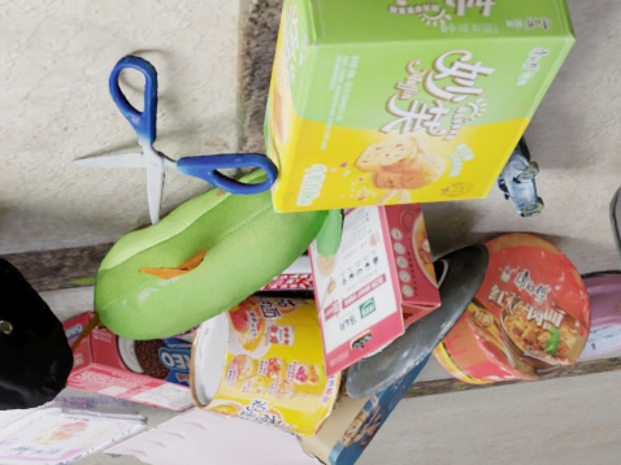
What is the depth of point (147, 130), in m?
0.778
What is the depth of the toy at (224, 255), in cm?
89.9
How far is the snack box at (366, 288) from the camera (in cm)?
98.9
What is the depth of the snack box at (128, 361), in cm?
118.2
